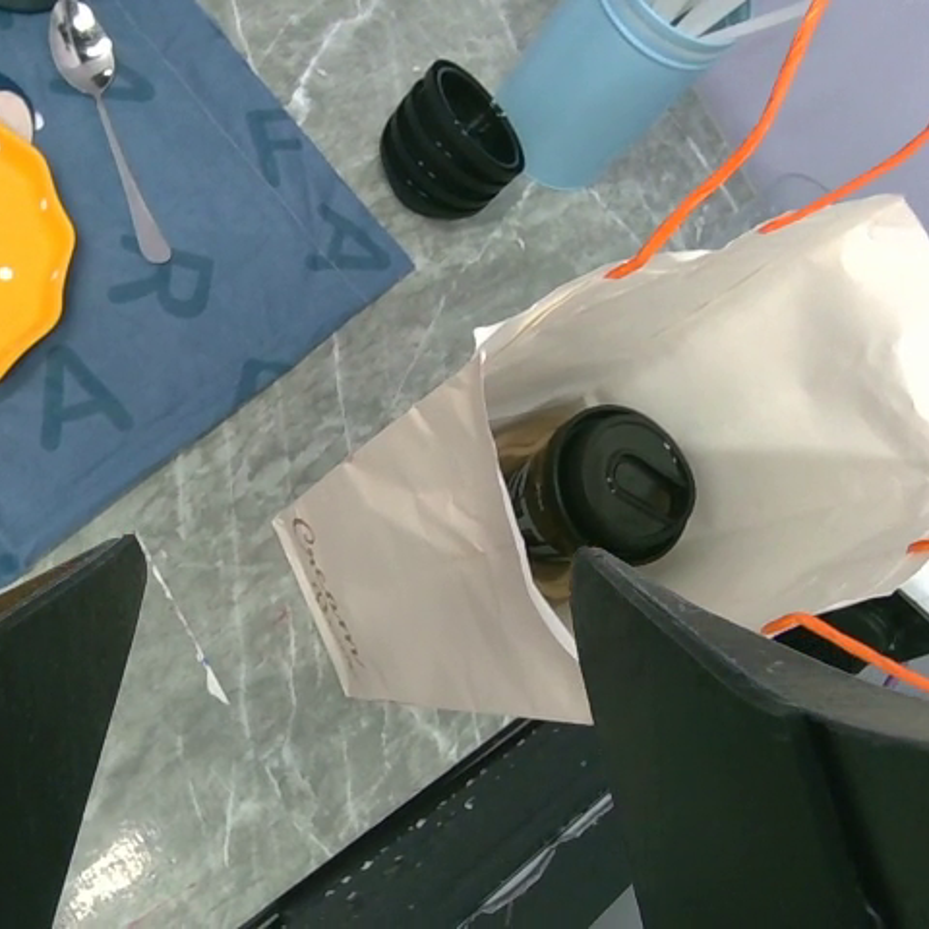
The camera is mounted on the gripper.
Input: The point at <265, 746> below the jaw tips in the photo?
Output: yes
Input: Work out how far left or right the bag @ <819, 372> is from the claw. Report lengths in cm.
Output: 20.1 centimeters to the right
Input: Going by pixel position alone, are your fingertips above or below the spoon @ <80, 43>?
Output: below
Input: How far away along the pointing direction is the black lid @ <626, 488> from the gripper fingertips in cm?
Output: about 16.5 centimeters
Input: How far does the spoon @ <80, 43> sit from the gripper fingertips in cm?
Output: about 44.7 centimeters
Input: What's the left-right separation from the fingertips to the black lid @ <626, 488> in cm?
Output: 13.0 centimeters to the right
